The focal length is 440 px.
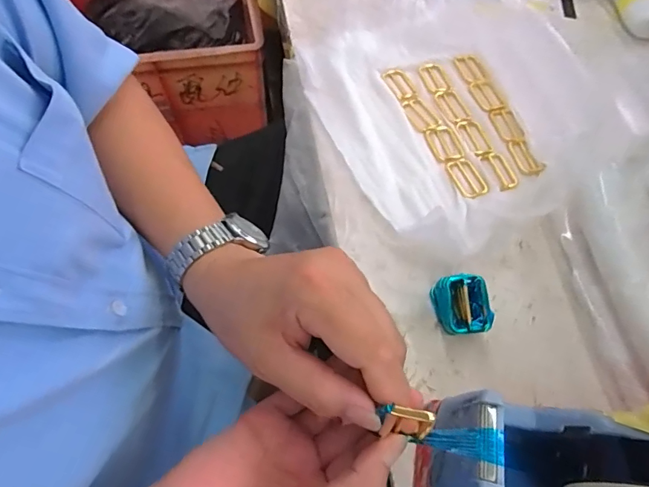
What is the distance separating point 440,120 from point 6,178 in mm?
405

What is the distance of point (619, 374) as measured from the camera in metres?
0.340

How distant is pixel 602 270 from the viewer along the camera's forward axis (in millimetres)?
354

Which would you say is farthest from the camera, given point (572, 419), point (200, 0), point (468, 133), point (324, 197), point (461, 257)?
point (200, 0)

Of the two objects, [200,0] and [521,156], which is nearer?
[521,156]

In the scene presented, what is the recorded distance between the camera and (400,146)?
1.477 feet

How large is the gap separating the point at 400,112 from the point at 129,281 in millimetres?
331

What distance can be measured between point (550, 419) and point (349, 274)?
0.164 metres

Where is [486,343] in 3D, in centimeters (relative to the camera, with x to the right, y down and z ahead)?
(13.3, 8.3, 36.6)

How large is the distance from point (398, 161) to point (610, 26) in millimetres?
390

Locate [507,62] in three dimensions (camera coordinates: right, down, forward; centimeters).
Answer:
(21.4, -21.1, 51.9)

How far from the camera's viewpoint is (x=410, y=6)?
523mm

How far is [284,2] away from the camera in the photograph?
567mm

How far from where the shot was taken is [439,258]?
1.257 ft

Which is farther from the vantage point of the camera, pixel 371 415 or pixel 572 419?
pixel 572 419

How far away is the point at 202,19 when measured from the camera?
1.458 meters

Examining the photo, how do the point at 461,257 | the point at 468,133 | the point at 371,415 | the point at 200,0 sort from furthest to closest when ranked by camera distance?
the point at 200,0
the point at 468,133
the point at 461,257
the point at 371,415

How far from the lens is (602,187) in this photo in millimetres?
364

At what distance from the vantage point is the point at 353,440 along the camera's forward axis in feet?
0.870

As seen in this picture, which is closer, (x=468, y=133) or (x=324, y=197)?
(x=324, y=197)

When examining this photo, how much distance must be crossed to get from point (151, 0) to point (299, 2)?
1143mm

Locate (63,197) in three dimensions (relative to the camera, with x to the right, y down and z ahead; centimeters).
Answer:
(-13.5, -2.4, 22.9)
